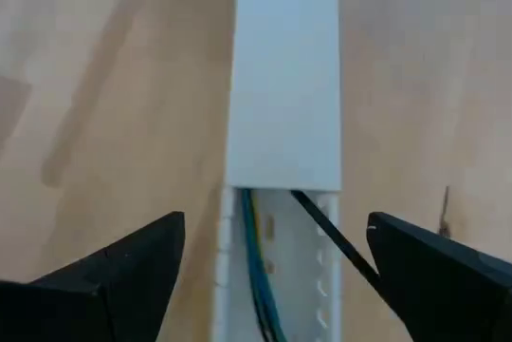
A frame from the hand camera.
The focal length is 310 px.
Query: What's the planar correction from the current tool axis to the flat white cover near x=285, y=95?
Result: Right by 0.4 inches, up by 1.6 inches
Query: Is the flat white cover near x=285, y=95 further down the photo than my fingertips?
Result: No
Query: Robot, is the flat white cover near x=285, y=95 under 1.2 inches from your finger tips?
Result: No
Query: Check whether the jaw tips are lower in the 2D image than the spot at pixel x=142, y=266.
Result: No
